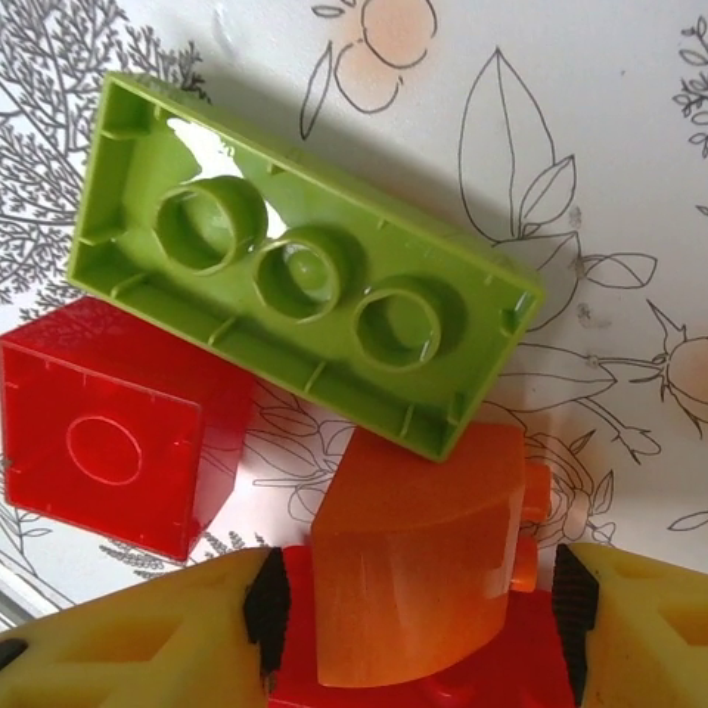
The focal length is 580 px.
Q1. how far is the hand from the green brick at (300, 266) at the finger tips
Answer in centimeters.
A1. 5.2 centimeters

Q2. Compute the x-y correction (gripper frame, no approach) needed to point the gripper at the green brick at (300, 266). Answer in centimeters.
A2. 1.8 centimeters to the left / 4.8 centimeters up

